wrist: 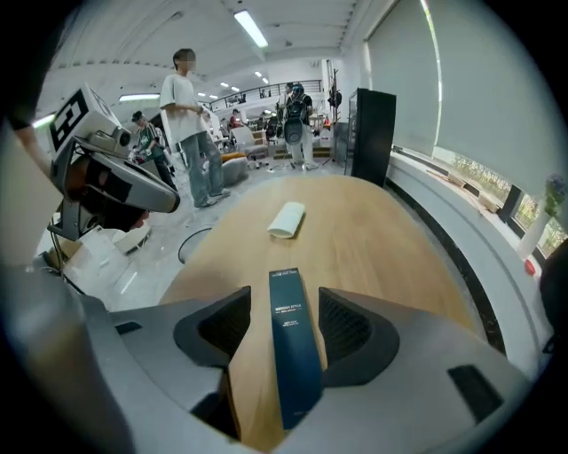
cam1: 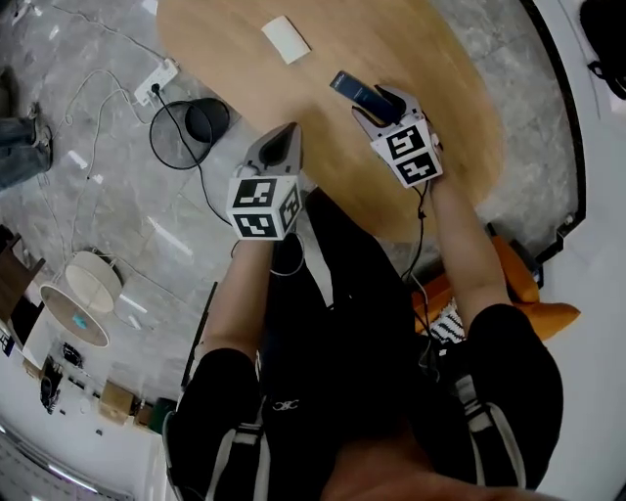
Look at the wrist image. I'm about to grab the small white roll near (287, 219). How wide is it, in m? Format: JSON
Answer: {"answer_m": 0.053}
